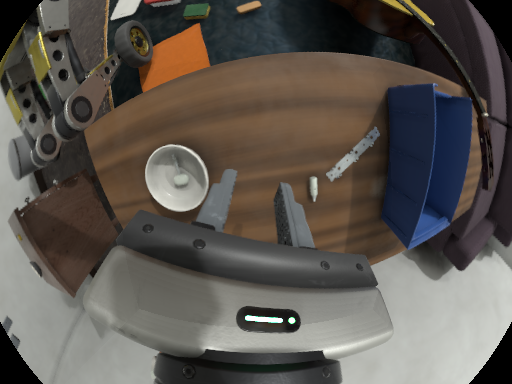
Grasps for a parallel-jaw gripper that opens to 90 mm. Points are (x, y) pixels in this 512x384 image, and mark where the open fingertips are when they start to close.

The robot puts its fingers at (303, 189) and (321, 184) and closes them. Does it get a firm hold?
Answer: Yes

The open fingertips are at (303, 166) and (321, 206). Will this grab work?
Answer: Yes

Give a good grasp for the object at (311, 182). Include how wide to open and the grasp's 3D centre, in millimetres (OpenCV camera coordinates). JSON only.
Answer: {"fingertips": [[302, 190], [323, 186]], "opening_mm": 32, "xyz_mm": [79, -5, 230]}

